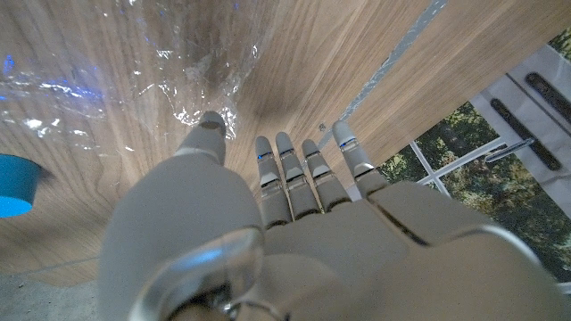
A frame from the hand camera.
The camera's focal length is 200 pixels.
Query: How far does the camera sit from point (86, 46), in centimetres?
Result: Maybe 12.2 cm.
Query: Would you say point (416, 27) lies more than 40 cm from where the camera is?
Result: no
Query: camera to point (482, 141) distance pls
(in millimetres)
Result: Around 343 mm.
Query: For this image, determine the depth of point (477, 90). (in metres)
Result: About 0.336 m.
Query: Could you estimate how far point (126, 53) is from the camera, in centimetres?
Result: It's about 13.1 cm away.
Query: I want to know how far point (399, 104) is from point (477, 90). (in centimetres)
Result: 16.6 cm or so.
